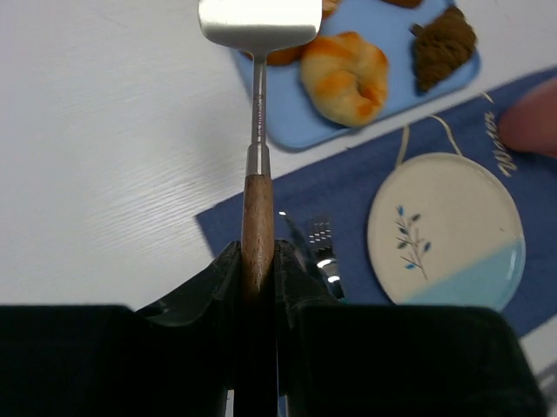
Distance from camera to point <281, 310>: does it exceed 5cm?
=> yes
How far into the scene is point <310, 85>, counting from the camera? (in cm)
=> 37.3cm
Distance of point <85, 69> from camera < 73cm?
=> yes
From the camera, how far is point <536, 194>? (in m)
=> 0.444m
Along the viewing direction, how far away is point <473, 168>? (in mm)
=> 424mm
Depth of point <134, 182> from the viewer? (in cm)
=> 35.4cm
